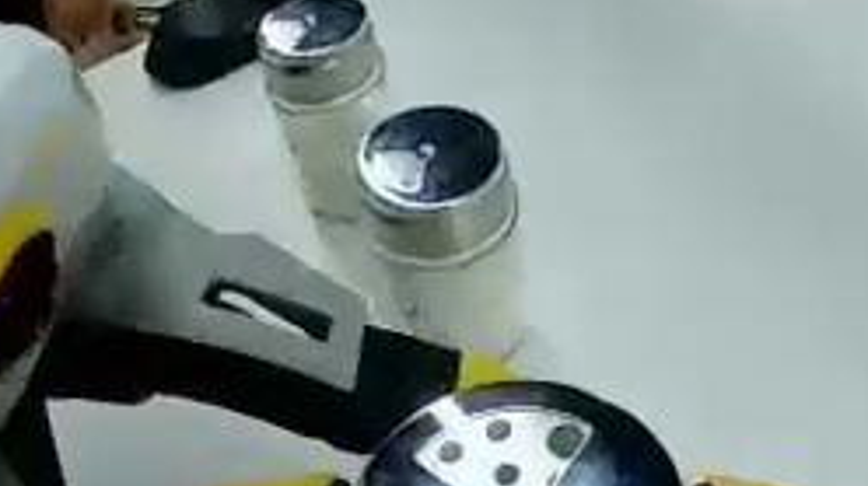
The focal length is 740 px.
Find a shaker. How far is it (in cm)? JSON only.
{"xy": [439, 194], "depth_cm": 19.6}
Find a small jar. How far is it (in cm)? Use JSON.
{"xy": [323, 61], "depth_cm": 25.3}
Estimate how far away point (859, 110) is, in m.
0.338
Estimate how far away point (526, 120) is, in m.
0.348
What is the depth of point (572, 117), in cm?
34.7
